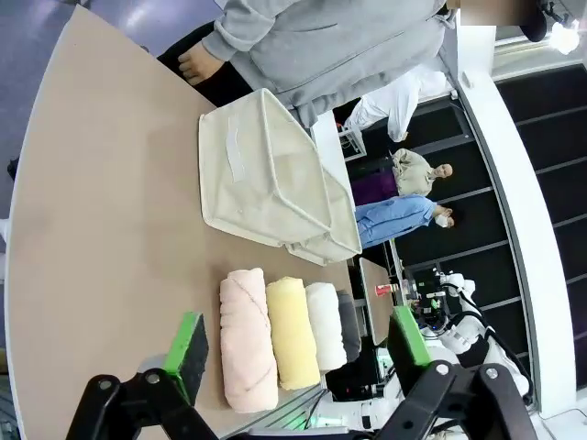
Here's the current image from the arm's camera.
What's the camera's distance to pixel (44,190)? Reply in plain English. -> Roughly 0.26 meters.
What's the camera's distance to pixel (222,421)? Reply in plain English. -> Roughly 0.41 meters.
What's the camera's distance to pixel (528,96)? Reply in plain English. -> Roughly 3.73 meters.
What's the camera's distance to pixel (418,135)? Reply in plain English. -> Roughly 4.58 meters.
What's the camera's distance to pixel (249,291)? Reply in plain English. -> Roughly 0.47 meters.
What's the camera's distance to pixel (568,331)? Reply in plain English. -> Roughly 2.94 meters.
